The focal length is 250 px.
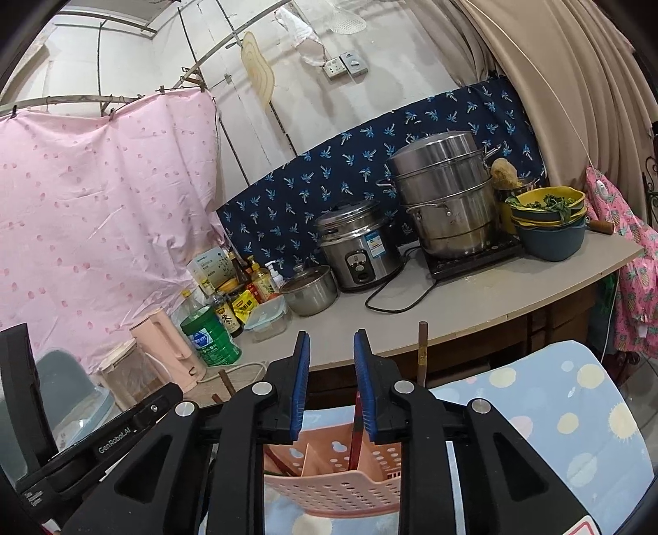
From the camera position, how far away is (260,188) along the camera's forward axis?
105.1 centimetres

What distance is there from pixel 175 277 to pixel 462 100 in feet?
4.382

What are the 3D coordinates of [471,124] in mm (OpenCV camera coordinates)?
(547, -588, 749)

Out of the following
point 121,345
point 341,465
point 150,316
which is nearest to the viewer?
point 341,465

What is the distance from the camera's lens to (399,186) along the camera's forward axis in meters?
0.658

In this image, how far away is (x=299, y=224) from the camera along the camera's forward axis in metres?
1.098

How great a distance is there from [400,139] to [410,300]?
61.6 cm

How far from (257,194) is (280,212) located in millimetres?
138

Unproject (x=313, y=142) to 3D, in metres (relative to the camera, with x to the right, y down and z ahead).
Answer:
(-0.079, -0.596, 1.025)

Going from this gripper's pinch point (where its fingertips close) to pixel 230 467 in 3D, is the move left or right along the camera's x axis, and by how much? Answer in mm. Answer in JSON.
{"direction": "left", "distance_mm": 25}

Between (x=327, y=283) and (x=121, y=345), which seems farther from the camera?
(x=327, y=283)

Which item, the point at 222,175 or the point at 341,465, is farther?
the point at 222,175

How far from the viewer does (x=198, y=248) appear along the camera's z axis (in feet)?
3.423

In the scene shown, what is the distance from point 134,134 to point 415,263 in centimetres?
126.4

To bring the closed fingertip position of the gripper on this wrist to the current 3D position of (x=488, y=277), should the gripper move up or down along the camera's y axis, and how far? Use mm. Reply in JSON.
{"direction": "up", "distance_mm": 33}

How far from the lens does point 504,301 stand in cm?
45.1

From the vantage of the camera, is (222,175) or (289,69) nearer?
(289,69)

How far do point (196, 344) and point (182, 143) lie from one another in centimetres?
88.5

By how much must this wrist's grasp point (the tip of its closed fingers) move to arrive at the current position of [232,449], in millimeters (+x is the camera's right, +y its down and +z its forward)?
(-26, 8, -79)

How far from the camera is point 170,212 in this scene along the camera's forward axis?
2.889 feet

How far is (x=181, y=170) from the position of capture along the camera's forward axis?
89.6 centimetres

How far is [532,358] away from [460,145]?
1.648 feet

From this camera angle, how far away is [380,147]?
2.866 feet

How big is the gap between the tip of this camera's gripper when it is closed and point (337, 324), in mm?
581

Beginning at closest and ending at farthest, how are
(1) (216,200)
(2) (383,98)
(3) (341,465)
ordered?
1. (3) (341,465)
2. (2) (383,98)
3. (1) (216,200)

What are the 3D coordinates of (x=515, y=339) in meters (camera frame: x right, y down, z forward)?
(0.501, 0.170, 0.544)

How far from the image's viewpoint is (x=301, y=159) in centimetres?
95.9
